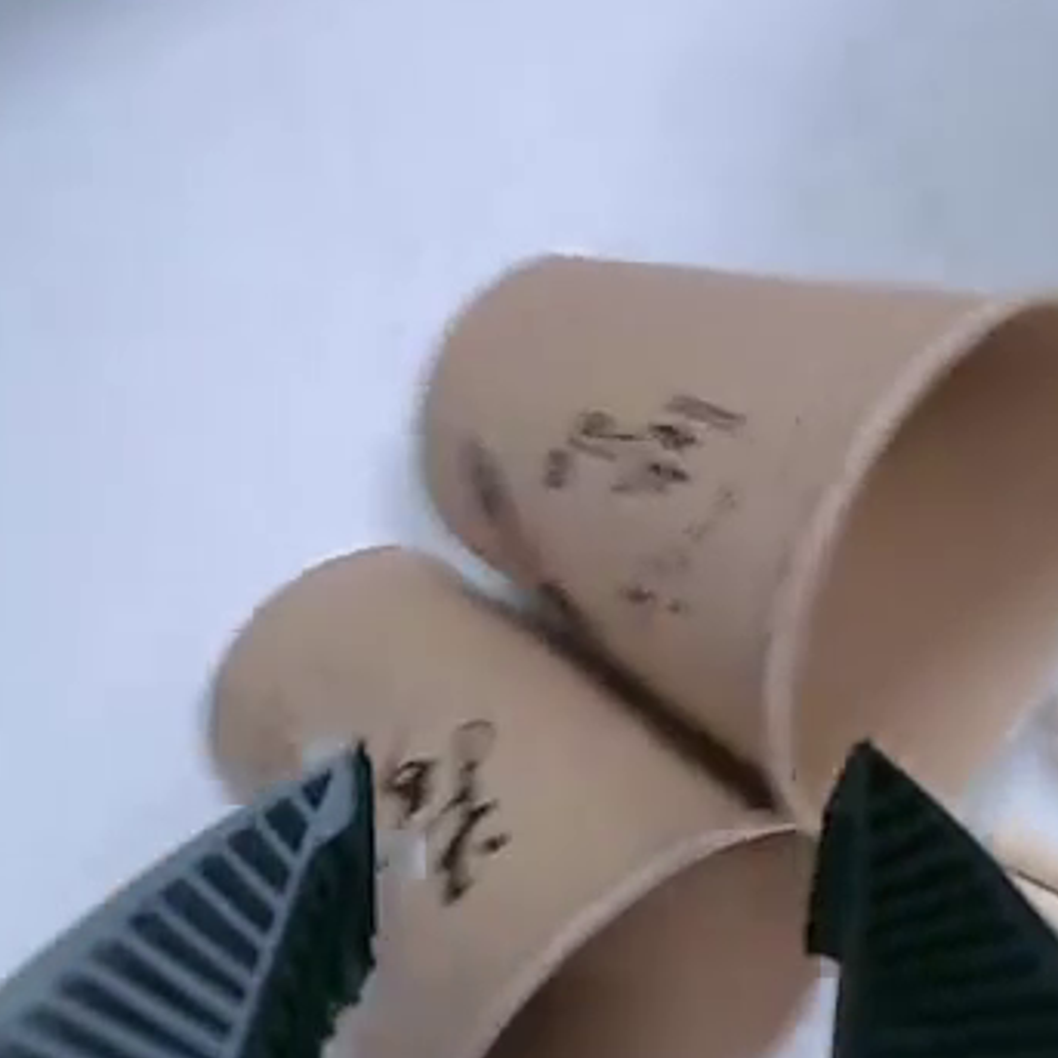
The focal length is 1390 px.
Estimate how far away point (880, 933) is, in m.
0.11
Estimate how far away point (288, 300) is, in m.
0.32
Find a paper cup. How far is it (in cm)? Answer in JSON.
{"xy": [815, 504], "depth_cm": 14.9}
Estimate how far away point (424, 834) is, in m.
0.18
